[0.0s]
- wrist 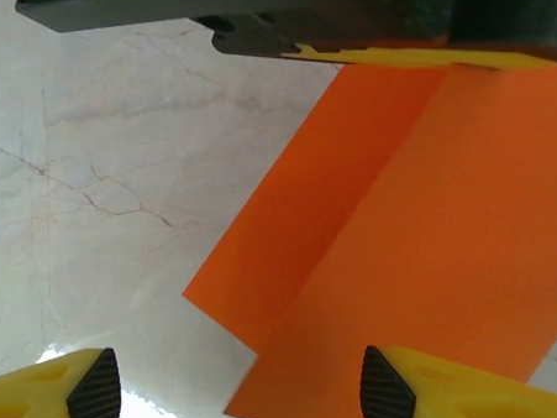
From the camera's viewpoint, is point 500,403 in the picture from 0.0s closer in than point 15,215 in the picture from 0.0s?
yes

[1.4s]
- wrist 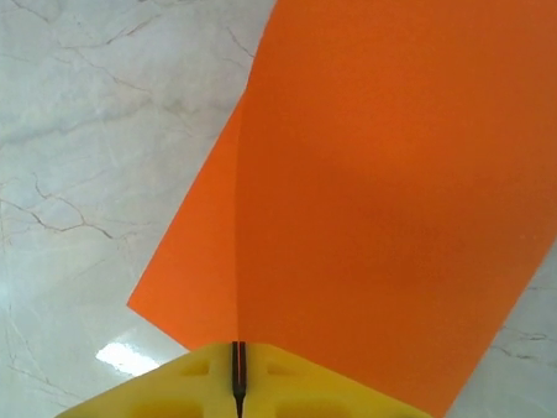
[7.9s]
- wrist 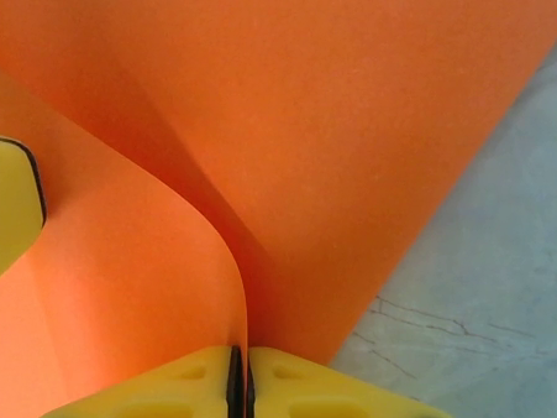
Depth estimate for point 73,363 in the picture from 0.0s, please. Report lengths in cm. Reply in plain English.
The camera is separated from point 73,363 in the picture from 0.0s by 8.0 cm.

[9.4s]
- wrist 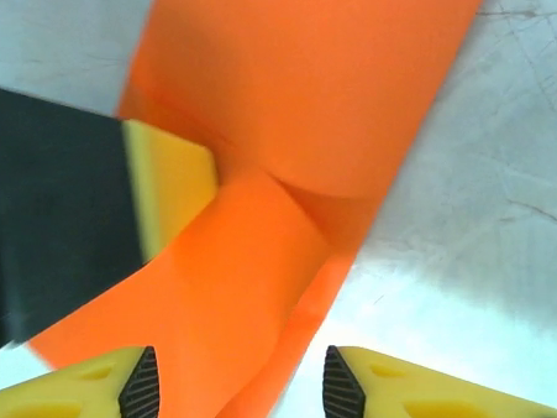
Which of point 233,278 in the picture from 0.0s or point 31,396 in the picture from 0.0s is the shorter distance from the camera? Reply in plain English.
Of point 233,278 in the picture from 0.0s and point 31,396 in the picture from 0.0s, the lower depth value goes to point 31,396 in the picture from 0.0s.

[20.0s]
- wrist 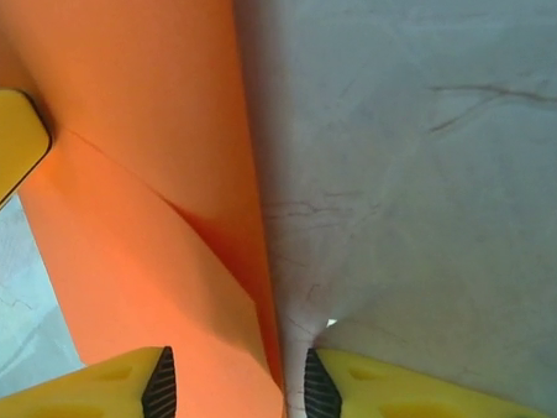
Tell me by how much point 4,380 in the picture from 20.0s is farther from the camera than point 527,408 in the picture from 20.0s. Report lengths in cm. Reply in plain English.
Relative to the camera, point 4,380 in the picture from 20.0s is deeper than point 527,408 in the picture from 20.0s by 20.7 cm.

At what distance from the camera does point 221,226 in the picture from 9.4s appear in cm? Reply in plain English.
The estimated depth of point 221,226 in the picture from 9.4s from the camera is 15.4 cm.

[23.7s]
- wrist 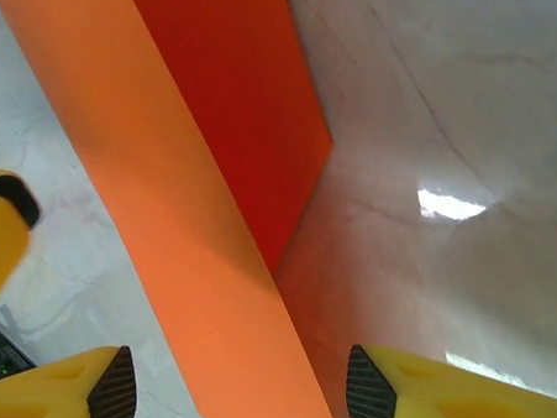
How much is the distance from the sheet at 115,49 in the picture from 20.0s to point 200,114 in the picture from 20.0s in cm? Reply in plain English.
The actual distance between the sheet at 115,49 in the picture from 20.0s and point 200,114 in the picture from 20.0s is close to 2.0 cm.

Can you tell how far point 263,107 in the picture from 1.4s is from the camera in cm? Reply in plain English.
Point 263,107 in the picture from 1.4s appears at a camera distance of 14.9 cm.

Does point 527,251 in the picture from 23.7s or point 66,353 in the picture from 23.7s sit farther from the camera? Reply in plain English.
Seen from the camera, of point 527,251 in the picture from 23.7s and point 66,353 in the picture from 23.7s the further one is point 66,353 in the picture from 23.7s.

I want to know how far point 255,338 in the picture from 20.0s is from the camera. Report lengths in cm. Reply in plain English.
In camera coordinates, point 255,338 in the picture from 20.0s has a depth of 10.0 cm.

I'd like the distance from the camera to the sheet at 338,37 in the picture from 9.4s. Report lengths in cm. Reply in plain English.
The distance between the lens and the sheet at 338,37 in the picture from 9.4s is 13.3 cm.

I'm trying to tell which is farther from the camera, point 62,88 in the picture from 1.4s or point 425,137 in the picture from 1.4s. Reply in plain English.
For point 62,88 in the picture from 1.4s versus point 425,137 in the picture from 1.4s, the deeper object is point 62,88 in the picture from 1.4s.

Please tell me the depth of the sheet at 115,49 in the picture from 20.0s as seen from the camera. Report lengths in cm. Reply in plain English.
The sheet at 115,49 in the picture from 20.0s has a depth from the camera of 8.1 cm.

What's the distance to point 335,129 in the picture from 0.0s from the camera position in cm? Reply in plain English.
Seen from the camera, point 335,129 in the picture from 0.0s lies at a depth of 15.9 cm.

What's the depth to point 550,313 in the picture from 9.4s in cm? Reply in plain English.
Seen from the camera, point 550,313 in the picture from 9.4s lies at a depth of 12.4 cm.

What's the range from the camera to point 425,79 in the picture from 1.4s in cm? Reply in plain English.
The image puts point 425,79 in the picture from 1.4s at a depth of 13.9 cm.

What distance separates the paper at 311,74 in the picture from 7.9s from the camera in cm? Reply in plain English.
Measured from the camera, the paper at 311,74 in the picture from 7.9s is 7.4 cm away.

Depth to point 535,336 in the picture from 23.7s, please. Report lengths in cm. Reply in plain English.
Point 535,336 in the picture from 23.7s has a depth from the camera of 9.5 cm.

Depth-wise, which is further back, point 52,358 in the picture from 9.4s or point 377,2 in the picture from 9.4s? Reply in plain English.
Between point 52,358 in the picture from 9.4s and point 377,2 in the picture from 9.4s, the more distant from the lens is point 52,358 in the picture from 9.4s.

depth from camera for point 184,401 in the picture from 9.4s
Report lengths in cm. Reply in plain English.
From where the picture was taken, point 184,401 in the picture from 9.4s is about 16.9 cm away.

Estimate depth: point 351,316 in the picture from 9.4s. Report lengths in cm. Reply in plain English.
The distance between the lens and point 351,316 in the picture from 9.4s is 14.3 cm.

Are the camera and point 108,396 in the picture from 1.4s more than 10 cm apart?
no

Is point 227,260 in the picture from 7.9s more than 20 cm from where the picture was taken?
no

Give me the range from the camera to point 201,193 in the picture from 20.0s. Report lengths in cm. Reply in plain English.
The camera depth at point 201,193 in the picture from 20.0s is 8.7 cm.

